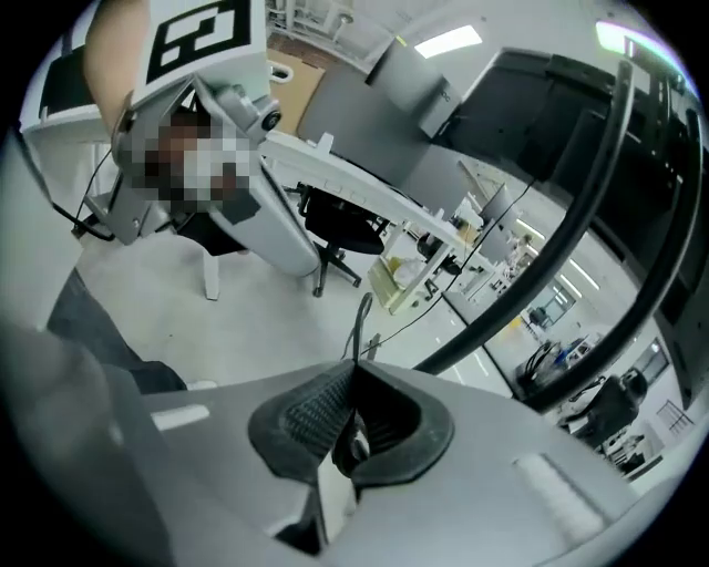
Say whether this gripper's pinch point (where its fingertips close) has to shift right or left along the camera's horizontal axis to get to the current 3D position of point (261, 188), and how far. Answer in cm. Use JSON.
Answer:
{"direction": "left", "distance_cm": 4.0}

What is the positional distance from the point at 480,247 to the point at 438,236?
19.23 inches

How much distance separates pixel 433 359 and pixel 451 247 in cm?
84.2

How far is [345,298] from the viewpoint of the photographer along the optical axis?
1150 mm

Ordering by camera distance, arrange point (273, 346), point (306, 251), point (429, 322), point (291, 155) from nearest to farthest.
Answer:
point (306, 251) → point (291, 155) → point (273, 346) → point (429, 322)

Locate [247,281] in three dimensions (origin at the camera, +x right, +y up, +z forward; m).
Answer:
(-0.607, -0.011, 0.817)

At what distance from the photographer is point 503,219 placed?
0.953 metres

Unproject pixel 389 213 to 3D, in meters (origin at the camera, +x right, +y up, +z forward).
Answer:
(0.135, 0.289, 0.685)

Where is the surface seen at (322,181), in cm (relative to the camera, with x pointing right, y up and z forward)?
(-12.2, 34.4, 52.3)

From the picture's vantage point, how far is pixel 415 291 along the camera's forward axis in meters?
1.167

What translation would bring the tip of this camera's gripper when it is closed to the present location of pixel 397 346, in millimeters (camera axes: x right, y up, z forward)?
(268, -391, 948)

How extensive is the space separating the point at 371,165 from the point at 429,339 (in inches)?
51.35

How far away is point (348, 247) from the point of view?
88.1cm

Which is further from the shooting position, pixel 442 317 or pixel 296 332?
pixel 442 317

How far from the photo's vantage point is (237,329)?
24.31 inches

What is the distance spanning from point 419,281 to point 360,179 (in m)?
0.807

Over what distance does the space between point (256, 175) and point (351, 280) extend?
4.214 feet

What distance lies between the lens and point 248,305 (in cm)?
72.8

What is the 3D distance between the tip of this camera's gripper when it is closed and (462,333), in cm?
30.1

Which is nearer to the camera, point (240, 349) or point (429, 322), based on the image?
point (240, 349)

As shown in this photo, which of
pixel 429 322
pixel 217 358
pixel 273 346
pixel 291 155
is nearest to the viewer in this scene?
pixel 291 155

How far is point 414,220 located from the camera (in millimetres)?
730

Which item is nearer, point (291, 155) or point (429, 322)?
point (291, 155)

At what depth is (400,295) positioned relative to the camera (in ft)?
4.006

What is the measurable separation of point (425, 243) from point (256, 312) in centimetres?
162.3

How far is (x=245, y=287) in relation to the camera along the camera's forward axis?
0.784 metres

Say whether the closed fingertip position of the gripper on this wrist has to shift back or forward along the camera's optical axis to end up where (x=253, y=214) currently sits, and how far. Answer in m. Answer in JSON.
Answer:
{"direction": "back", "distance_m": 0.033}
